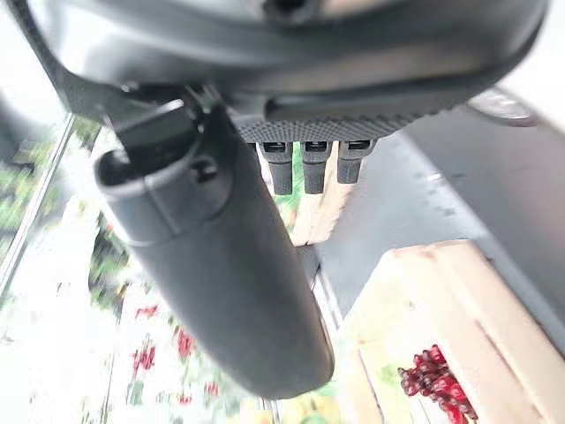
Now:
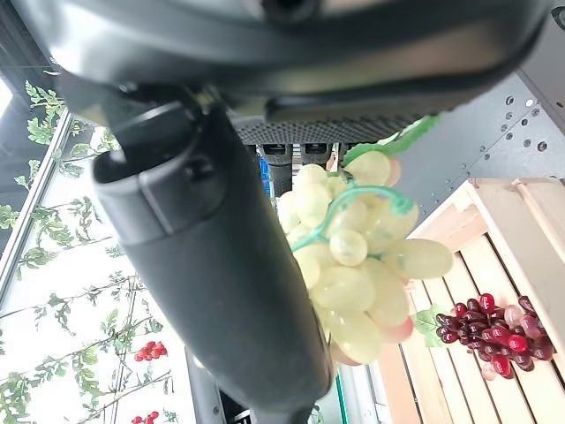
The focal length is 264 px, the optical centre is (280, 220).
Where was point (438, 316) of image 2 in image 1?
[399, 370]
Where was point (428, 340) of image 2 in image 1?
[396, 394]
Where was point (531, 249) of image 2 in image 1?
[446, 311]
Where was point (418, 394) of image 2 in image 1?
out of view
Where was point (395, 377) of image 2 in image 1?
out of view
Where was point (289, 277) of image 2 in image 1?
on the gripper
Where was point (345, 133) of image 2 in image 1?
on the gripper
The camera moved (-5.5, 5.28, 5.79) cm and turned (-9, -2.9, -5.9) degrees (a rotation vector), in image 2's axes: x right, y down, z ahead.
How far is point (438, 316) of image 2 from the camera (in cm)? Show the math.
Same point in image 1: (399, 370)
Lens distortion: small
Without the rotation = (399, 370) rotated by (9, 2.9, 5.9) degrees = (392, 333)
Disparity in x = 392 - 438 = -46 px
Pixels from centre = 392 - 280 = 112 px
Depth = (focal length × move right - pixels from centre × move ahead) / disparity = (264 × (-5.5) - 112 × 5.79) / (-46) = (-1452 - 648.48) / (-46) = -2100.48 / (-46) = 45.7 cm
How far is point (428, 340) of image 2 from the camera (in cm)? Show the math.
Same point in image 1: (396, 394)
Lens distortion: small
Without the rotation = (396, 394) rotated by (9, 2.9, 5.9) degrees = (386, 353)
Disparity in x = 386 - 428 = -42 px
Pixels from centre = 386 - 280 = 106 px
Depth = (focal length × move right - pixels from centre × move ahead) / disparity = (264 × (-5.5) - 106 × 5.79) / (-42) = (-1452 - 613.74) / (-42) = -2065.74 / (-42) = 49.2 cm
